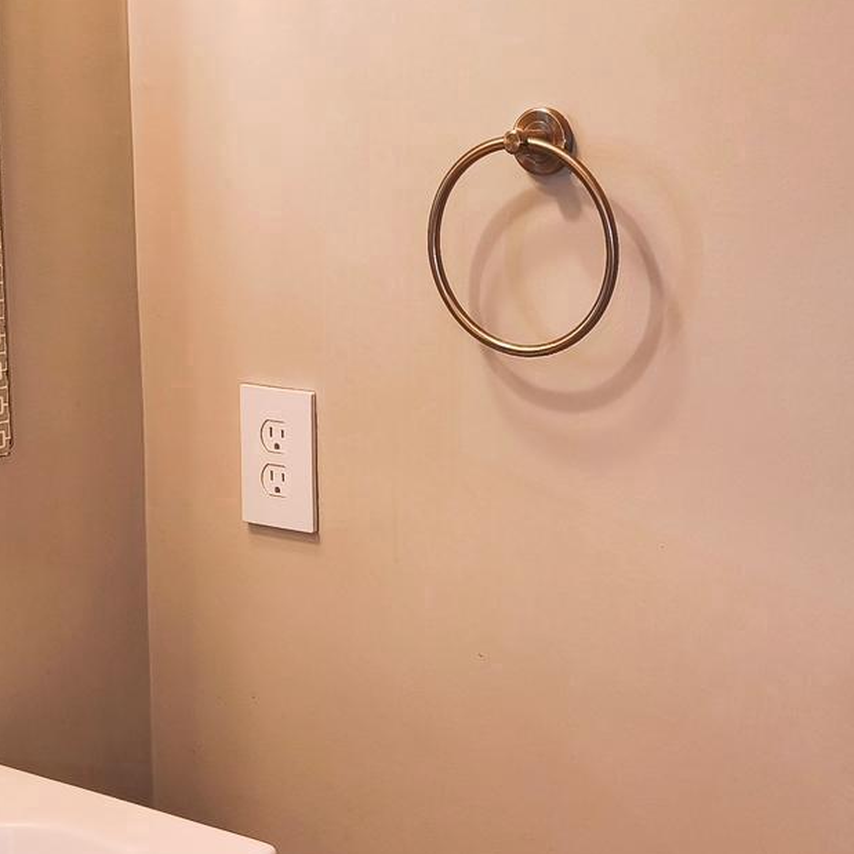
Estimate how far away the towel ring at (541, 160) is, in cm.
125.7
